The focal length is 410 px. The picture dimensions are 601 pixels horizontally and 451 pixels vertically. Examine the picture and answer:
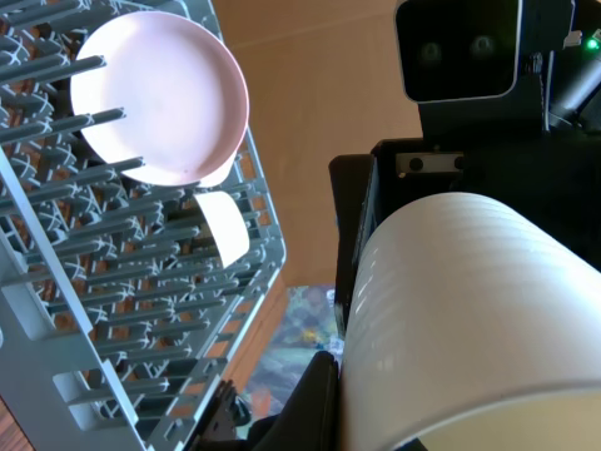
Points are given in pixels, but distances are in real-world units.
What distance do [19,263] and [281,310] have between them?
76.1 cm

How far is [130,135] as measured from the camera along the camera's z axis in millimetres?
478

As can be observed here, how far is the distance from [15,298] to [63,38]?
30.8cm

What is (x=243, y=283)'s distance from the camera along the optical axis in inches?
27.80

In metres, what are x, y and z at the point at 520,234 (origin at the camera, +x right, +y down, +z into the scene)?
(0.052, 0.002, 0.091)

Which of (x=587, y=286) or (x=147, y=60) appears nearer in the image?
(x=587, y=286)

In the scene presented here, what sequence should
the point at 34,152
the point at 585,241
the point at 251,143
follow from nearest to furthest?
the point at 585,241 → the point at 34,152 → the point at 251,143

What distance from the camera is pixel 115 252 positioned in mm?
502

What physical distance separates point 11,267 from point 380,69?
0.75m

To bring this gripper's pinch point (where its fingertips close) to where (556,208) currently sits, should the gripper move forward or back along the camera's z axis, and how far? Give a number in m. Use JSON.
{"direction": "forward", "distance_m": 0.059}

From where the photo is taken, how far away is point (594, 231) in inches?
5.89

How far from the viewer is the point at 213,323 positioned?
0.61 meters

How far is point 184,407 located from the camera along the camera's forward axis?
18.22 inches

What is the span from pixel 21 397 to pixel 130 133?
27.6cm

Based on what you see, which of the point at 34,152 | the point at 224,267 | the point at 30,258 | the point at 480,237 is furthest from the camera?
the point at 224,267

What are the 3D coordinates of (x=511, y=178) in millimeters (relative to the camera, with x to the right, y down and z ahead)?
(85, -19, 157)

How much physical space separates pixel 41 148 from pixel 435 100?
411 millimetres

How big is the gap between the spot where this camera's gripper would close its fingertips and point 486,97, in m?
0.12

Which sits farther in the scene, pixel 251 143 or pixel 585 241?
pixel 251 143

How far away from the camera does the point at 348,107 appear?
0.90 m

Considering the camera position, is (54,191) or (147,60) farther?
(147,60)

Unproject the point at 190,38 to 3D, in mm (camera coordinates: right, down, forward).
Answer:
(-117, -201, 450)

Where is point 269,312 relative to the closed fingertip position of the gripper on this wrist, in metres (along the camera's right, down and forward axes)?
(-0.078, 0.170, 0.870)

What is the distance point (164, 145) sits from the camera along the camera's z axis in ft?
1.60

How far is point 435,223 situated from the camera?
0.340ft

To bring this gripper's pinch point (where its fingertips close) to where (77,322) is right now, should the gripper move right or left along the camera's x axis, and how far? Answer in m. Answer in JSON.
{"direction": "left", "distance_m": 0.180}

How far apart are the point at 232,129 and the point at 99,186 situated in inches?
6.55
